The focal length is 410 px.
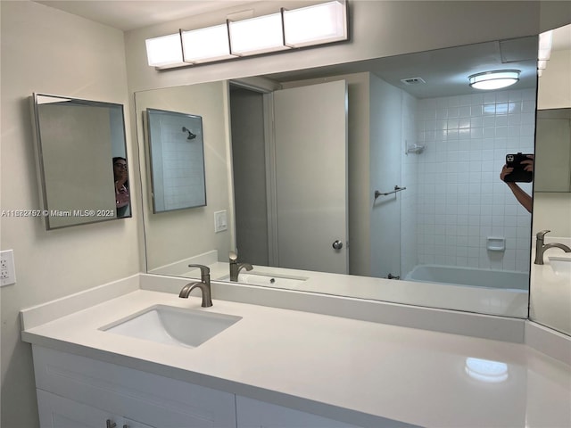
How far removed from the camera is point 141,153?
6.61ft

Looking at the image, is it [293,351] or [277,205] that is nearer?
[293,351]

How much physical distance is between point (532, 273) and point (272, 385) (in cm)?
91

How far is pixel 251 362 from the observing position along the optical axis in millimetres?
1240

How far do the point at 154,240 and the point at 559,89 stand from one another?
178 centimetres

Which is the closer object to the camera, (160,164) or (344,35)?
(344,35)

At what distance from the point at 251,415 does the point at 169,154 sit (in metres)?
1.30

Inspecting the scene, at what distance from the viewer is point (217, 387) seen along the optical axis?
117cm

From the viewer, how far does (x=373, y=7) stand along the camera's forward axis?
1.46 metres

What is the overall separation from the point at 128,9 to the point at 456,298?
1.72m

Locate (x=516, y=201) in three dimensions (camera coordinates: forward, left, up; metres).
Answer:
(1.34, -0.76, 0.04)

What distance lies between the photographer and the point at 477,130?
138 centimetres

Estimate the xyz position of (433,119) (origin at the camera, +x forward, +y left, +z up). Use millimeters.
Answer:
(1450, -527, 336)

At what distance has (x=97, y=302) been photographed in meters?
1.86

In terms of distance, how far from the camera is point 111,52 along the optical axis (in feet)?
6.24

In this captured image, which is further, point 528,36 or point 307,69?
point 307,69

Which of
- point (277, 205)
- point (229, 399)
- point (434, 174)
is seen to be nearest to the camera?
point (229, 399)

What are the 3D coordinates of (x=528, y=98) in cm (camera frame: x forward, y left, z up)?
(128, -77, 36)

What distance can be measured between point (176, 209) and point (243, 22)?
3.05 ft

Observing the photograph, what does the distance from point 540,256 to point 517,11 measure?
775mm

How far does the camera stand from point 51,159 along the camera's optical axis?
5.30 feet

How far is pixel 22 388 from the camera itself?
1.59 m

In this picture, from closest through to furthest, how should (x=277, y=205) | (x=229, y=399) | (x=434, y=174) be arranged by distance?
(x=229, y=399) < (x=434, y=174) < (x=277, y=205)
